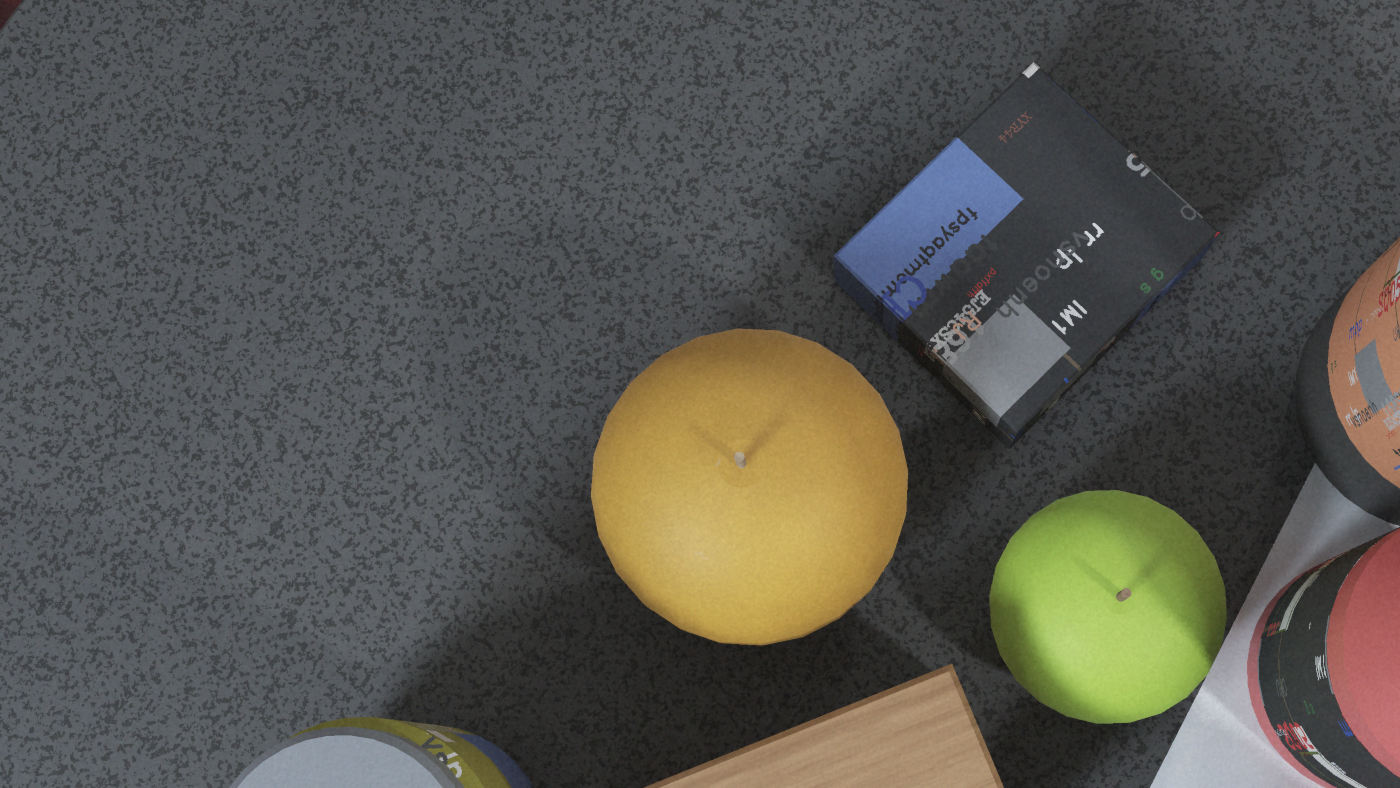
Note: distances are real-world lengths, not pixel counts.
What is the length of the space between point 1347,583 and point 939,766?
0.106 m

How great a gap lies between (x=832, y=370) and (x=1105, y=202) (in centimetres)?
9.8

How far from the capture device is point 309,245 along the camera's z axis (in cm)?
59.0

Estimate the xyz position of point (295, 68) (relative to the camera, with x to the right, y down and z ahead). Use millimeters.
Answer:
(-123, -99, 601)

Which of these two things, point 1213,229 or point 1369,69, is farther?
point 1369,69

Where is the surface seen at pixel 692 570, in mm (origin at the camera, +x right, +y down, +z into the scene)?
(-2, 44, 494)

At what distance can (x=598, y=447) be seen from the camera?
519 millimetres

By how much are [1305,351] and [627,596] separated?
0.204 m

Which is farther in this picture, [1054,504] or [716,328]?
[716,328]

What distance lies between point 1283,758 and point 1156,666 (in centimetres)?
6.9

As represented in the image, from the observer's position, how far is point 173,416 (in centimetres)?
58.3

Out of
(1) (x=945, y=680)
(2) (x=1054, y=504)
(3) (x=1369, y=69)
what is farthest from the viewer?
(3) (x=1369, y=69)

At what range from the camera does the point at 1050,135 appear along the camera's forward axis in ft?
1.801

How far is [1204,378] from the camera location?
562 millimetres

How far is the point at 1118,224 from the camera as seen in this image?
1.781 ft

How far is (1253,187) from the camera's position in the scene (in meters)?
0.572

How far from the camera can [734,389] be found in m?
0.496
